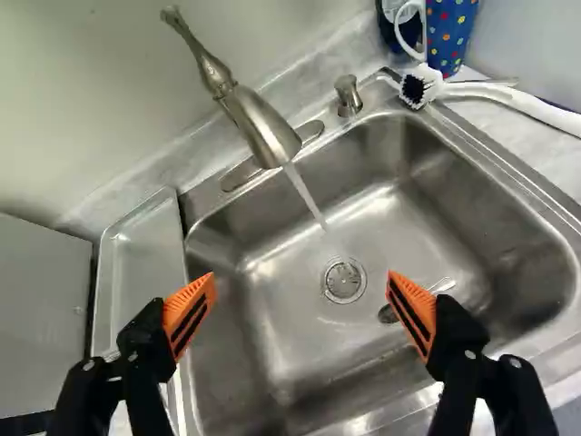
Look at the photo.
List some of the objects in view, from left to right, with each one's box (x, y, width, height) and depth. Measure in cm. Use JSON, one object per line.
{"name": "metal tray", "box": [91, 187, 96, 169], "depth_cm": 47.5}
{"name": "metal faucet", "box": [161, 6, 141, 163], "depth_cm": 20.9}
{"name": "stainless steel sink", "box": [174, 73, 407, 363], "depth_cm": 50.2}
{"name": "sink drain strainer", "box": [322, 258, 45, 46], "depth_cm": 52.3}
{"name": "dark blue bottle", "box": [375, 0, 47, 54], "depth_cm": 38.1}
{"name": "blue polka dot mug", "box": [394, 0, 84, 78], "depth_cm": 31.6}
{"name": "white dish brush", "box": [399, 64, 182, 74], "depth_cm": 34.8}

